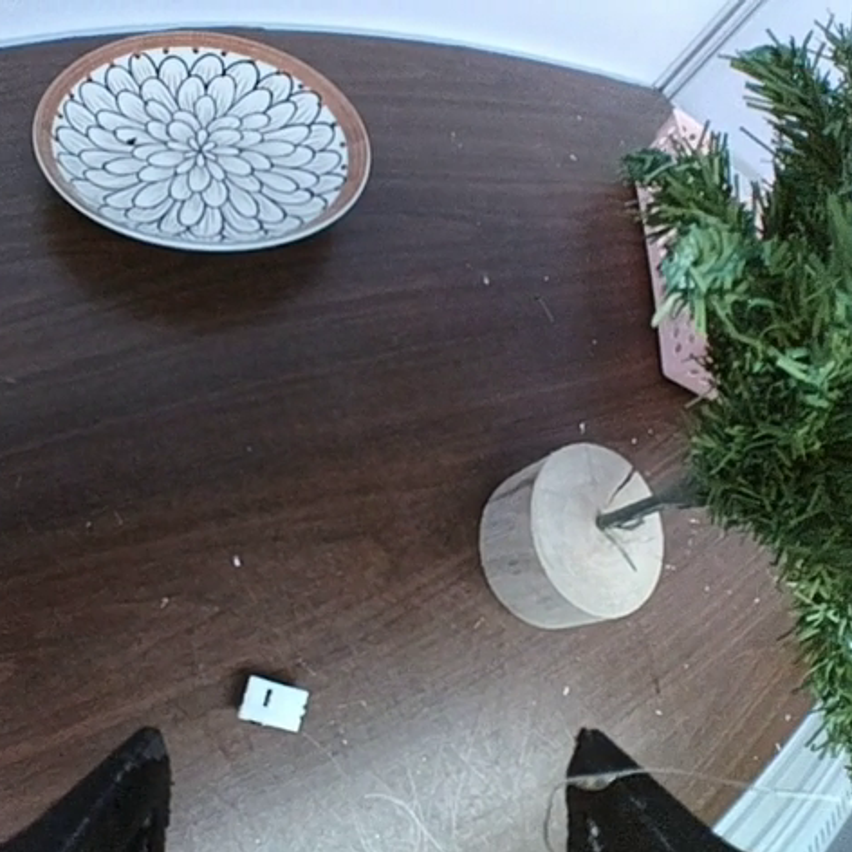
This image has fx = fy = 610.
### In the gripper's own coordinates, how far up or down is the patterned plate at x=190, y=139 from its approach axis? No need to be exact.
In the tool frame, the vertical correction needed to align with the patterned plate at x=190, y=139 is 5 in up.

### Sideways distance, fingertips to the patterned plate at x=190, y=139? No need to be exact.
To be in line with the patterned plate at x=190, y=139, the fingertips should slide 5 in left.

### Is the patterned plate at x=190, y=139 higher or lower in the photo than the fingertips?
In the photo, the patterned plate at x=190, y=139 appears higher than the fingertips.

